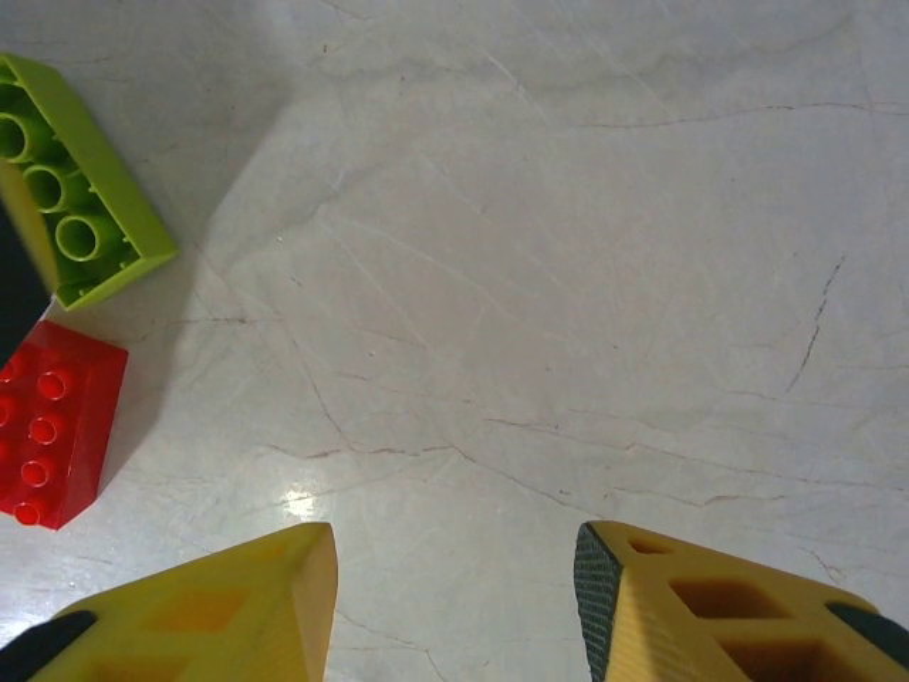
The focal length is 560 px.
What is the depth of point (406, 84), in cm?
16.6
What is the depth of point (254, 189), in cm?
17.6
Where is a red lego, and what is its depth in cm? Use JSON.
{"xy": [61, 380], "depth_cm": 16.9}
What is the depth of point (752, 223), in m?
0.170
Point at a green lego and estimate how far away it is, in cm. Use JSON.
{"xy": [108, 237], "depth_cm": 16.3}
